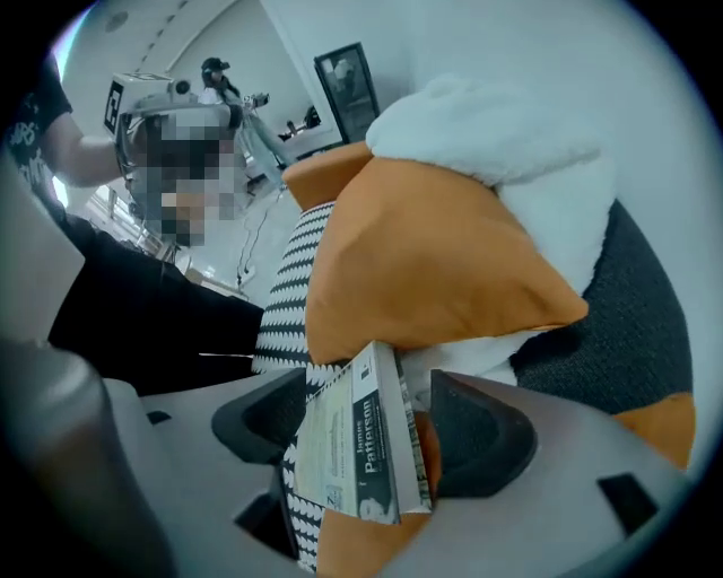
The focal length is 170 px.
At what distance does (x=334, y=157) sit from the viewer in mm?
476

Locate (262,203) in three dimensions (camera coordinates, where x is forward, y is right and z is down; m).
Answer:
(1.459, -1.007, -0.832)

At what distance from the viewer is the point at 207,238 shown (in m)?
1.515

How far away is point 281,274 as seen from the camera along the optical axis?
0.494 metres

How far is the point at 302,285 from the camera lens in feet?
1.429

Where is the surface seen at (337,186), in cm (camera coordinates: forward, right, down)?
(56.0, -9.5, -36.2)

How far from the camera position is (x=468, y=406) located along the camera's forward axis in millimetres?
73

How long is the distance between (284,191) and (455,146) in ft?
5.713

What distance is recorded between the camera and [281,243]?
102.0 centimetres

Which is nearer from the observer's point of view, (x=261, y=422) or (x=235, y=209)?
(x=261, y=422)

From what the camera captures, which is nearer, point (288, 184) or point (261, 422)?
point (261, 422)

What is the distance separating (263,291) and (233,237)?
91.0 centimetres

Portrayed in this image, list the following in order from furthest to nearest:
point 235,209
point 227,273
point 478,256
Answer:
point 235,209 > point 227,273 > point 478,256

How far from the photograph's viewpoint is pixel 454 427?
3.23 inches

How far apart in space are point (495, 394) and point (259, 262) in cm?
121.1

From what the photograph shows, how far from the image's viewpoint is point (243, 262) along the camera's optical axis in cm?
105.5

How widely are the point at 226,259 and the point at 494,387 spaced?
163.1 cm

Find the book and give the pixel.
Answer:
(367, 446)
